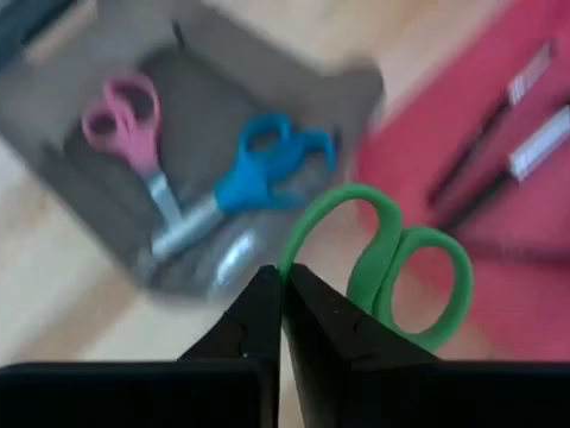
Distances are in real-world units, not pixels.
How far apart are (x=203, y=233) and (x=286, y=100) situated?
11.0 centimetres

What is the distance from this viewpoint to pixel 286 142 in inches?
9.60

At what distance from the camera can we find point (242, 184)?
0.235 meters

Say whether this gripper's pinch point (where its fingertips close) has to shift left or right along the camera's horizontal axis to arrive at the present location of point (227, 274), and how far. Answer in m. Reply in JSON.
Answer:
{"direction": "left", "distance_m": 0.035}

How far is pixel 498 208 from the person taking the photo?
0.770 feet

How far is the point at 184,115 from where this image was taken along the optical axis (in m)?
0.269

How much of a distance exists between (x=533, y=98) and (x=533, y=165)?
0.049 meters

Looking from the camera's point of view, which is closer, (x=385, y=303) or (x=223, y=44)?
(x=385, y=303)

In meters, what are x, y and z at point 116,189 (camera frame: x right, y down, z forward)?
(-0.115, -0.017, 0.253)

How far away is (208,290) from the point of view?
8.99 inches

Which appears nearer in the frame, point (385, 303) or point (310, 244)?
point (385, 303)

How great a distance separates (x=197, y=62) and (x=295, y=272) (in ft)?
0.773

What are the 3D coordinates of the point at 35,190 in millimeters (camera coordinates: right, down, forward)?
(-180, -17, 260)

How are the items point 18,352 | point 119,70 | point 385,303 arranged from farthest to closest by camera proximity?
point 119,70
point 18,352
point 385,303

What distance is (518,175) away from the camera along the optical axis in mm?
235

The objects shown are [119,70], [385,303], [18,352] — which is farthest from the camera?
[119,70]

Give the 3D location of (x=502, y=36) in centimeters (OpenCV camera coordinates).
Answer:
(14.6, -12.0, 27.2)

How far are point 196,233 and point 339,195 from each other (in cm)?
14.7

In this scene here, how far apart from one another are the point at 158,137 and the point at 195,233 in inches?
3.03

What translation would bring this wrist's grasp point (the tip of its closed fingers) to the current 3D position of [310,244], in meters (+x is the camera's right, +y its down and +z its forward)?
(0.015, -0.002, 0.127)

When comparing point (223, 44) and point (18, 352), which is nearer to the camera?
point (18, 352)

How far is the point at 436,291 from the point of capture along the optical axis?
22.3 cm

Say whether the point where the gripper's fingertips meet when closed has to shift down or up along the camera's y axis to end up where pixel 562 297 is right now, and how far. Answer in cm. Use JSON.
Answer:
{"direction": "down", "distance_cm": 2.5}

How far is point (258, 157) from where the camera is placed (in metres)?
0.244

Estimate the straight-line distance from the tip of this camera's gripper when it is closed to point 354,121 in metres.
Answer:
0.115

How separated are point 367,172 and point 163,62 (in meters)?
0.174

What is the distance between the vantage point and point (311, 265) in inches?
9.16
